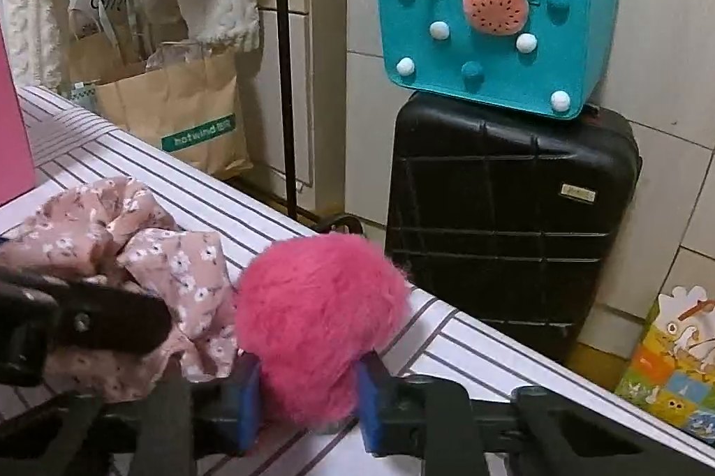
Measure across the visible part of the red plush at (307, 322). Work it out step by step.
True size ≈ 3.9 cm
Endpoints: (238, 282), (362, 354)
Size in pixels = √((362 − 238)² + (354 − 282)²) = 143 px
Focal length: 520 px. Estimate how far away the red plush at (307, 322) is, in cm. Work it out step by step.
Depth = focal length × true size ÷ size in pixels = 520 × 3.9 ÷ 143 = 14.2 cm
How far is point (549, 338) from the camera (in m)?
0.75
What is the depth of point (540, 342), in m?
0.76
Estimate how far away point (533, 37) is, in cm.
56.9
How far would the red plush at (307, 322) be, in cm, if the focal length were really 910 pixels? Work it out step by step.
Depth = focal length × true size ÷ size in pixels = 910 × 3.9 ÷ 143 = 24.8 cm
